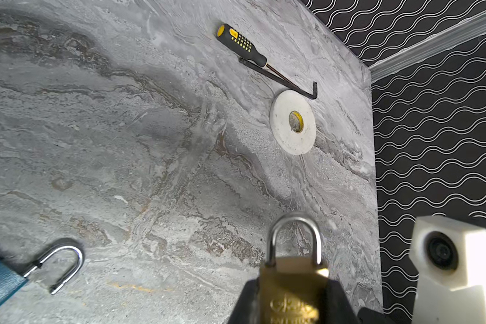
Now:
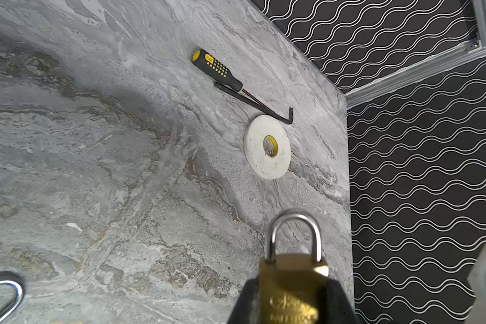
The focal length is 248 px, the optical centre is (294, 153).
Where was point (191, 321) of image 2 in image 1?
[229, 287]
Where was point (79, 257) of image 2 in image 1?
[127, 227]
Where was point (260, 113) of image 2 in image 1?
[285, 89]
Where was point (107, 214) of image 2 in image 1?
[149, 188]
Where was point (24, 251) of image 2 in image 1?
[80, 220]
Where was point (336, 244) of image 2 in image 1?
[363, 219]
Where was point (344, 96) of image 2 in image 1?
[368, 68]
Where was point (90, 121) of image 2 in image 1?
[127, 99]
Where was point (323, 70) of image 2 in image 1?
[346, 42]
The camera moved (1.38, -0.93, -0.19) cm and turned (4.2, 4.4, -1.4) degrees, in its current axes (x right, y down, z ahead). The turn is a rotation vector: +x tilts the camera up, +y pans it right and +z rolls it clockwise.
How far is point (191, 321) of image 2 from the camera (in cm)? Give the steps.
Match in image 1: (229, 287)
Lens distortion: small, but non-square pixels can throw off triangulation
Estimated depth ≈ 31.9 cm
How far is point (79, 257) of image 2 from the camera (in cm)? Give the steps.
Match in image 1: (127, 227)
Lens distortion: small, but non-square pixels can throw off triangulation
Estimated depth ≈ 24.9 cm
